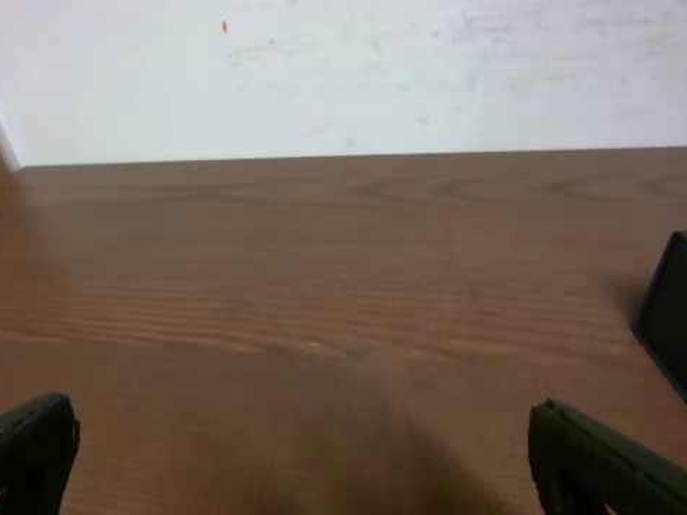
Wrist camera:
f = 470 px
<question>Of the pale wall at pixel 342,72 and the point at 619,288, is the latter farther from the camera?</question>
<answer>no</answer>
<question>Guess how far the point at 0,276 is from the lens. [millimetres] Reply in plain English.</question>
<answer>The distance between the lens and the point at 0,276 is 427 millimetres.</answer>
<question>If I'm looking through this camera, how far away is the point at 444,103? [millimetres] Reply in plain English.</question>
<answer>The camera is separated from the point at 444,103 by 566 millimetres.</answer>
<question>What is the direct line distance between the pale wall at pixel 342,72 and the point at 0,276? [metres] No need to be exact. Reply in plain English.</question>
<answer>distance from the pale wall at pixel 342,72 to the point at 0,276 is roughly 0.43 metres</answer>
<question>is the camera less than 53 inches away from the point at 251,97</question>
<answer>yes</answer>
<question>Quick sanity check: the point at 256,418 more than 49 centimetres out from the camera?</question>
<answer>no</answer>
